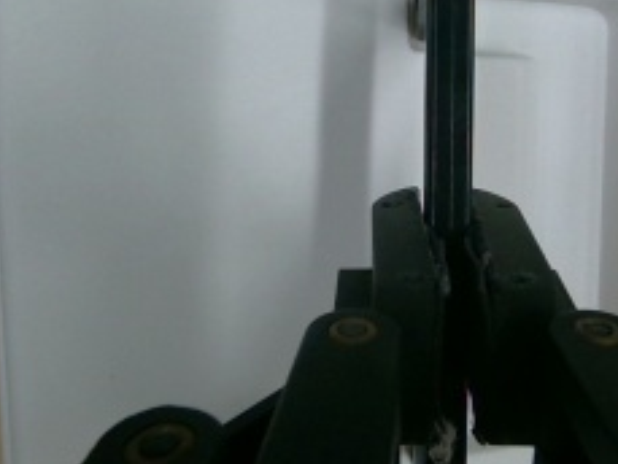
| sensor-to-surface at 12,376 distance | 27.5 cm |
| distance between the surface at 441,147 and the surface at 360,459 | 5.2 cm |
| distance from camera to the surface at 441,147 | 9.0 cm |
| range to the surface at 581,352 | 6.5 cm |
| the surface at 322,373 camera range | 6.6 cm |
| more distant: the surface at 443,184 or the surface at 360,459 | The surface at 443,184 |
